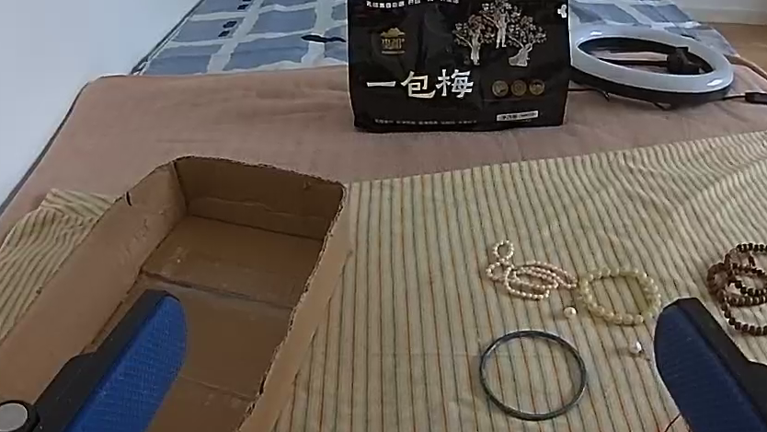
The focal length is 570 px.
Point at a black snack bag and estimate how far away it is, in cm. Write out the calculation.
Position in the image: (436, 56)
Opposite edges: (350, 60), (569, 57)
Apparent span = √((569 - 350)² + (60 - 57)²) = 219 px
Physical span ≈ 23.4 cm
Depth = focal length × physical span / apparent span = 570 × 23.4 / 219 = 60.9 cm
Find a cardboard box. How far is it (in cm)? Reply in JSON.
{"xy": [246, 244], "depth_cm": 44.4}
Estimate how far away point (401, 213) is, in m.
0.491
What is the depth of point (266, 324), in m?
0.373
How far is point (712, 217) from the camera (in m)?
0.461
